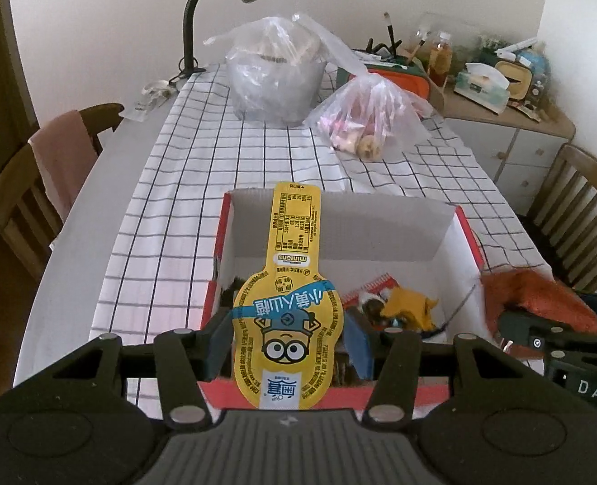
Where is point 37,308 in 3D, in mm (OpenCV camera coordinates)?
(-346, 92, 346)

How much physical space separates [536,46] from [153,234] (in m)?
1.399

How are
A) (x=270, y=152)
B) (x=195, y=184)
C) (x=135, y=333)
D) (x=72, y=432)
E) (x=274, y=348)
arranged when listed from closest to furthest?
1. (x=72, y=432)
2. (x=274, y=348)
3. (x=135, y=333)
4. (x=195, y=184)
5. (x=270, y=152)

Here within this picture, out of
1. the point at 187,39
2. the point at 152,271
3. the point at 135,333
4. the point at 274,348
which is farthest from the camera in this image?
the point at 187,39

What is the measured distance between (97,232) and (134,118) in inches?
14.26

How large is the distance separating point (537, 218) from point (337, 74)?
934 millimetres

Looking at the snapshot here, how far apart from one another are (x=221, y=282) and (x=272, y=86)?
45.0cm

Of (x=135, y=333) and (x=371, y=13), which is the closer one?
(x=135, y=333)

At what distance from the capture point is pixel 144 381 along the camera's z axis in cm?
31.1

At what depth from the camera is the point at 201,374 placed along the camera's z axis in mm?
95

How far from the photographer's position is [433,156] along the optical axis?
0.651 meters

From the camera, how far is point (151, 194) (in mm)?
506

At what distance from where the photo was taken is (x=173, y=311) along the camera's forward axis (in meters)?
0.374

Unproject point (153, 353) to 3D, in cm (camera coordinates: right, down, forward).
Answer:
(-4.1, 3.2, 8.7)

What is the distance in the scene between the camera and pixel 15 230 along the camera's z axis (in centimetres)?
53.0

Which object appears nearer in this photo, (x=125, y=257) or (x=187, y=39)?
(x=125, y=257)

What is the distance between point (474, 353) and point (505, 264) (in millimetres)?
453

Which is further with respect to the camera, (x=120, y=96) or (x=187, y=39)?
(x=120, y=96)

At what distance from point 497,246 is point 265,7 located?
0.857 meters

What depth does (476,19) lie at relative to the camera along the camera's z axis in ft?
2.782

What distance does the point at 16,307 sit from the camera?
3.629ft

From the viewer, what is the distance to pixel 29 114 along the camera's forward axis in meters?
1.866

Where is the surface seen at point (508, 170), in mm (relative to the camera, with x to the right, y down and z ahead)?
(685, -228, 931)
